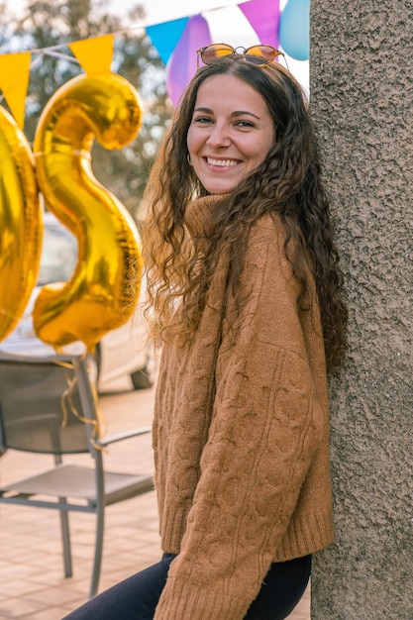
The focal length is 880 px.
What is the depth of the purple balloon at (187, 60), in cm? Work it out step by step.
Edge pixels: (206, 19), (168, 94)
Actual size ≈ 36.5 cm
Size in pixels = √((206 - 168)² + (94 - 19)²) = 84 px
Distance = focal length · actual size / size in pixels = 880 · 36.5 / 84 = 382.4 cm
